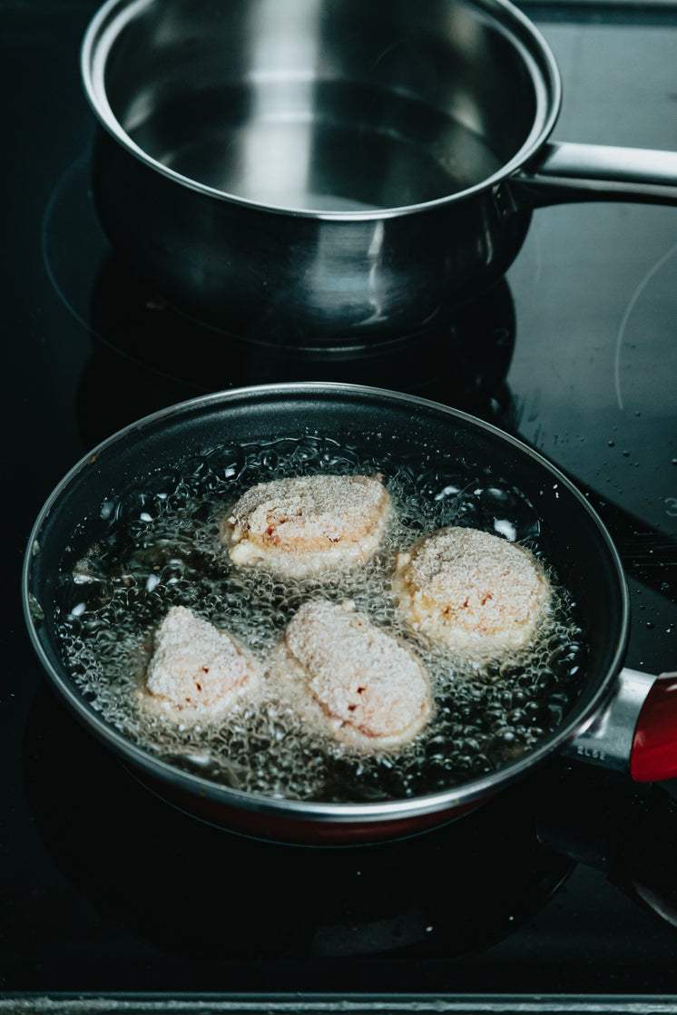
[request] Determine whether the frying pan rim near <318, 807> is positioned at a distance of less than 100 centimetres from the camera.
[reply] Yes.
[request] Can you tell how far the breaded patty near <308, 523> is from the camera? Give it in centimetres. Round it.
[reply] Approx. 67 centimetres.
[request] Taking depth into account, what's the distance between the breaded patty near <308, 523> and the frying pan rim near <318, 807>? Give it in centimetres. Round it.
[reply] Approx. 15 centimetres.
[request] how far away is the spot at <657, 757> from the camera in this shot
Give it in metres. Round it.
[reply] Approx. 0.61 metres.
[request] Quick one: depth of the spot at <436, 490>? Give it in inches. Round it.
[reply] Approx. 28 inches.
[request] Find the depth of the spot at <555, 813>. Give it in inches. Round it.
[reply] Approx. 25 inches.
